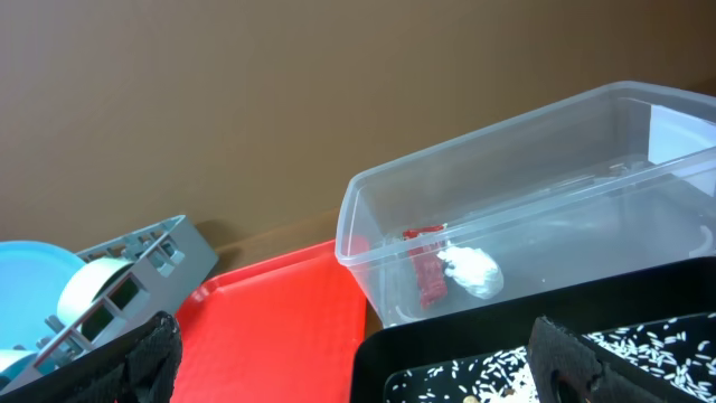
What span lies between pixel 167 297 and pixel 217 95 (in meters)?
0.321

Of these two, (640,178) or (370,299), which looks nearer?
(640,178)

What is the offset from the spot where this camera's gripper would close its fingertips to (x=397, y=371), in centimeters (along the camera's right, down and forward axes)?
(3.6, 10.6, 20.4)

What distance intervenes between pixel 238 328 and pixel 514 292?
1.056 feet

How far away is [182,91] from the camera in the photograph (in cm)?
58.4

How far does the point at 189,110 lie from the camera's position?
1.960ft

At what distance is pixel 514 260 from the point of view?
0.909ft

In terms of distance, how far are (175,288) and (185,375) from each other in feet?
0.603

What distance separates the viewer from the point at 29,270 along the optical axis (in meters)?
0.534

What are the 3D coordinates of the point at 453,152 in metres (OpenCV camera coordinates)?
(0.114, -0.055, 0.418)

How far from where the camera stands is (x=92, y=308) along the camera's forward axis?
43.7 centimetres

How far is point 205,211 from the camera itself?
2.236ft

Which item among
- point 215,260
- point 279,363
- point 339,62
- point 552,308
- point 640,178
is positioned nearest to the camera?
point 640,178

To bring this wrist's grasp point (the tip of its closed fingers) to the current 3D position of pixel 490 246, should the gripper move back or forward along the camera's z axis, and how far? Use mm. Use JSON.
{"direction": "forward", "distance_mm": 179}

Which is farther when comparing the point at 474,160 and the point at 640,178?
the point at 474,160

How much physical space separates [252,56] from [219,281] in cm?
34.9

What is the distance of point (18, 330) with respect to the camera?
483 millimetres

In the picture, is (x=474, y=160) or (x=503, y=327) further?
(x=474, y=160)

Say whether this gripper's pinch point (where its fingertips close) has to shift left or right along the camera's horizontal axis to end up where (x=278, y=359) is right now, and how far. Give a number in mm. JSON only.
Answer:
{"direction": "left", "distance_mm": 78}

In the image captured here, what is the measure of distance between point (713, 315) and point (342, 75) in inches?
19.07

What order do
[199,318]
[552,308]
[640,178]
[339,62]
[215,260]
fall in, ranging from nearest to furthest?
[640,178] → [552,308] → [199,318] → [339,62] → [215,260]

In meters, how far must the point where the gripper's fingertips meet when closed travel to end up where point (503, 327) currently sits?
0.222

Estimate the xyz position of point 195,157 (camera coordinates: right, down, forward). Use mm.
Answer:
(-279, -75, 634)

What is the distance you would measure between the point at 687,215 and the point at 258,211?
58.6cm

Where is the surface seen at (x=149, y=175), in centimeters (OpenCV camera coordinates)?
(-37.4, -4.5, 65.7)

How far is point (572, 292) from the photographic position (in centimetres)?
26.0

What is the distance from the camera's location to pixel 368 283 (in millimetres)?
300
